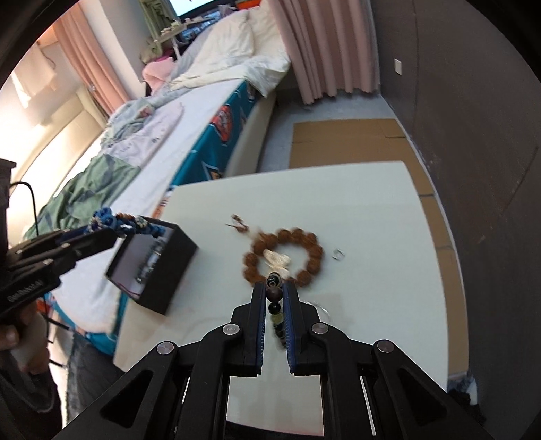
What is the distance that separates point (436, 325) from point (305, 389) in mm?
150

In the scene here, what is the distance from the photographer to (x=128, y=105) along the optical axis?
39.33 inches

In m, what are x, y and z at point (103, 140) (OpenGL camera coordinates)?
(-0.913, 0.456, -0.844)

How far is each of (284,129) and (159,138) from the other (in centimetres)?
87.6

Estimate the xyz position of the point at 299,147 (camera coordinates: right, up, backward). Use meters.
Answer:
(0.158, 0.408, -1.141)

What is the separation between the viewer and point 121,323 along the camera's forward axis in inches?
10.38

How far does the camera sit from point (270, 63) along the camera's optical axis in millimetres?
1033

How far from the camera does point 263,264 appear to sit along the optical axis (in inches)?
10.19

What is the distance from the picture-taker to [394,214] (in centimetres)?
24.5

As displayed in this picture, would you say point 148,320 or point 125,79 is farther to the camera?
point 125,79

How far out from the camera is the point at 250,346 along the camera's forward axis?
6.5 centimetres

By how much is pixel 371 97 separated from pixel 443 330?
1.724 meters

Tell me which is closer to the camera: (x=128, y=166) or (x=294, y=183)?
(x=294, y=183)

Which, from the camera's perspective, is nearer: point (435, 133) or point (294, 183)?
point (294, 183)

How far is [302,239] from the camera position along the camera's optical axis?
250 millimetres

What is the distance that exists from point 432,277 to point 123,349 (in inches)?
16.97

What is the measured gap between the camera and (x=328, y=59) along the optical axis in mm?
1122

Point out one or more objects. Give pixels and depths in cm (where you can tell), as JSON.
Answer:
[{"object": "bed", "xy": [175, 146], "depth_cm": 56.0}, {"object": "brown bead bracelet", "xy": [283, 255]}, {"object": "black box", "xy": [154, 269], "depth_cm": 23.0}, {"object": "white table", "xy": [373, 220], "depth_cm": 25.1}, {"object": "small metal ring", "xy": [337, 254]}]
